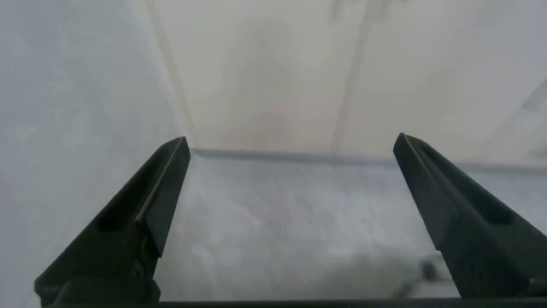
Where along the depth axis is pixel 267,62, counting from the camera? I need it in cm.
57.5

What depth does the camera see pixel 114,159 at? I need it in cm.
48.0

Please determine how far apart pixel 216,120 and pixel 267,62 are. I need it in cm.
21.5

